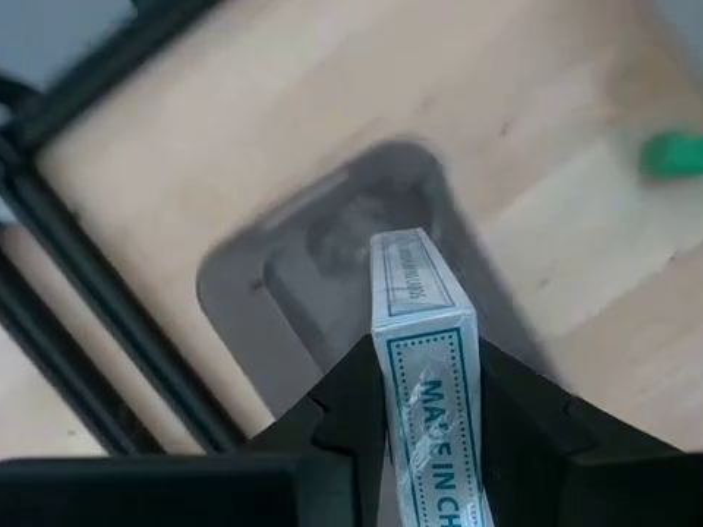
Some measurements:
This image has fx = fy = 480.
Report the depth value at the white printed packet at (419, 365). I need it in cm. Roughly is fine.
9

The surface at (27, 148) is how far from the camera? I need it in cm. Roughly is fine.
30

What's the length of the vector from the surface at (410, 224) to the white printed packet at (419, 365)? I need it in cm. Roughly is fine.
22

Let me know the depth of the surface at (568, 302). I need it in cm. Roughly is fine.
30

Distance between the surface at (277, 297) and the surface at (656, 90) please
I need it in cm. Roughly is fine.
27

what depth is the surface at (302, 166) at
I need it in cm. Roughly is fine.
30

